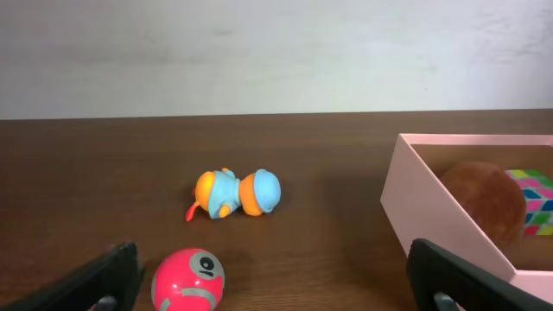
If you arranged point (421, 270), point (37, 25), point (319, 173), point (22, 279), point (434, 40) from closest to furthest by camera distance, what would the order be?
point (421, 270) < point (22, 279) < point (319, 173) < point (37, 25) < point (434, 40)

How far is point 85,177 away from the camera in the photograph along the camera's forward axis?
1.358 feet

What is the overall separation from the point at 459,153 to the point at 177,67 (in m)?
0.51

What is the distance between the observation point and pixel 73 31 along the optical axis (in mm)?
510

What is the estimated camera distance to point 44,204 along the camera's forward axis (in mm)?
363

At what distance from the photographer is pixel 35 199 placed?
369mm

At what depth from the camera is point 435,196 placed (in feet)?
0.84

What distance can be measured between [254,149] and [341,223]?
0.698ft

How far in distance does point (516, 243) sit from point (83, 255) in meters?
0.48

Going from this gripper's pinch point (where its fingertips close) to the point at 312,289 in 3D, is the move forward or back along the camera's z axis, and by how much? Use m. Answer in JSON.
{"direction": "forward", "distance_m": 0.172}

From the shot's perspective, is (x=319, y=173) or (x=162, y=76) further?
(x=162, y=76)

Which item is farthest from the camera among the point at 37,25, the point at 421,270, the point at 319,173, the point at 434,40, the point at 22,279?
the point at 434,40

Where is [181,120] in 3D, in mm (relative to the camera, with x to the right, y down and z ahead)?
(-201, -75, 591)

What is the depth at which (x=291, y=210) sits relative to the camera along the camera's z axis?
1.192 ft

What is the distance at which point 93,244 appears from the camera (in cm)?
30.8

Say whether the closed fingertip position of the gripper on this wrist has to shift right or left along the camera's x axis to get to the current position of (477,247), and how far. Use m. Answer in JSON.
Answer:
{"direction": "right", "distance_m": 0.143}

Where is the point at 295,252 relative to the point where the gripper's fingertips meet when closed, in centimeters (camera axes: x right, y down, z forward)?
(2.1, 7.1, 21.0)

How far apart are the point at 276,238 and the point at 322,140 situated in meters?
0.26

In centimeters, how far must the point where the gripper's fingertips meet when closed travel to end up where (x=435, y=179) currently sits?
21.6

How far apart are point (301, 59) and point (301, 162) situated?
0.24 m

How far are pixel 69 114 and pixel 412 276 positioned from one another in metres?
0.70

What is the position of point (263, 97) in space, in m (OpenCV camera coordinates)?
(-0.031, -0.129, 0.612)

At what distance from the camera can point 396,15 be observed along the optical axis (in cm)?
55.2

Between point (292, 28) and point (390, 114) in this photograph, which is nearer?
point (292, 28)

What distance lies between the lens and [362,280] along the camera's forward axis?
0.910 feet

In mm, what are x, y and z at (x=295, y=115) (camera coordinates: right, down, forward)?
(39, -91, 624)

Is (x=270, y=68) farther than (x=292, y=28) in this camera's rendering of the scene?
Yes
